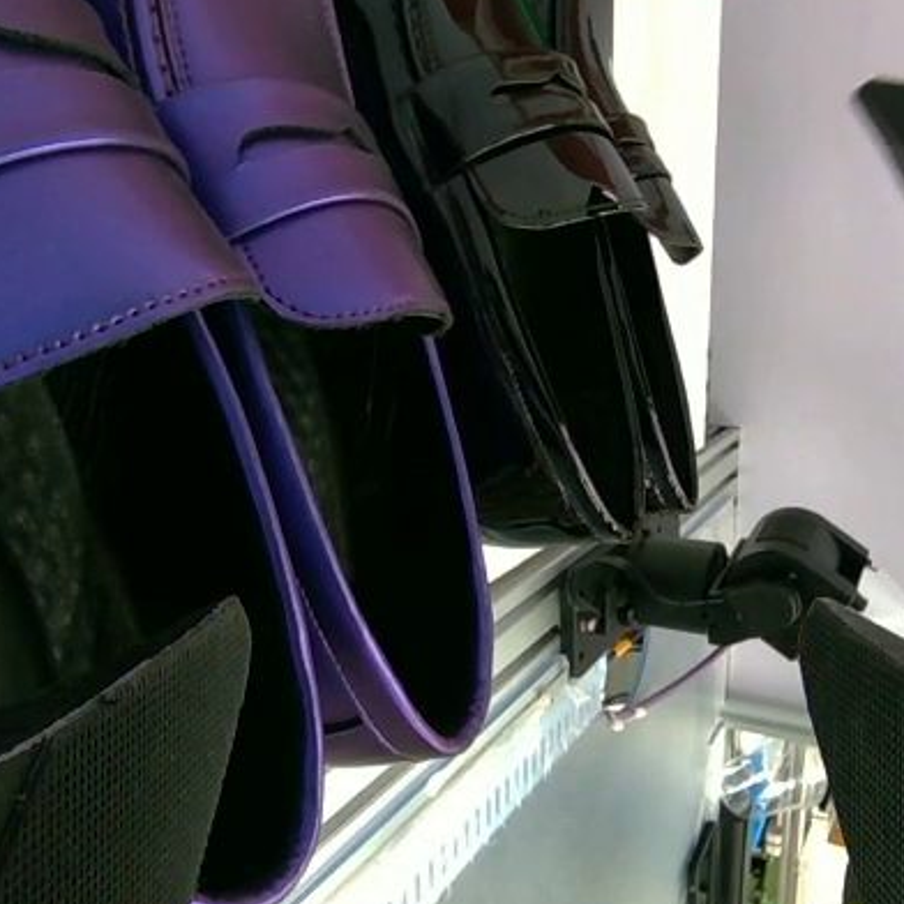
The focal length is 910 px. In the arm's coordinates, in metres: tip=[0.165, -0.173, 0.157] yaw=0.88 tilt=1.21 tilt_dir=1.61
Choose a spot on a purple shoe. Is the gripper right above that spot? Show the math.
Purple shoe: pixel (229, 33)
Where the gripper would land: (67, 538)
Error right in the picture: about 0.031 m
Error up in the picture: about 0.106 m
Picture right, in the arm's axes = (cos(yaw), sin(yaw)) = (cos(0.88), sin(0.88)) = (0.637, 0.771)
Picture up, in the arm's axes = (-sin(yaw), cos(yaw)) = (-0.771, 0.637)
Move = error right * picture right + error up * picture up = 0.031 * (0.637, 0.771) + 0.106 * (-0.771, 0.637) = (-0.062, 0.091) m
New position = tip + move = (0.165, -0.173) + (-0.062, 0.091) = (0.103, -0.082) m
Distance to move = sqrt((-0.062)^2 + 0.091^2) = 0.110 m
Lined up (within 0.02 m)? 0.110 >= 0.02, so no
